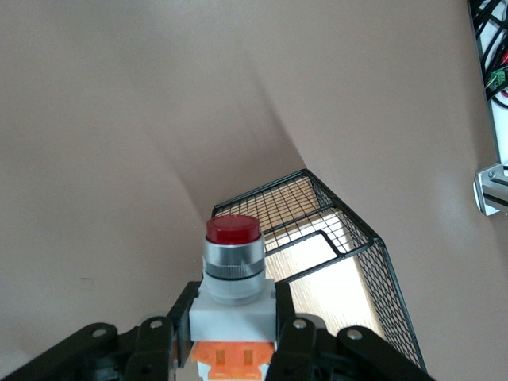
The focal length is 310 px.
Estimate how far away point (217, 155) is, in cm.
45.4
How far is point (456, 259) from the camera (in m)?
0.534
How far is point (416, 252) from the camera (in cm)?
52.4
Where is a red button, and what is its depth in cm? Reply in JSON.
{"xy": [235, 229], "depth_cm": 12.6}
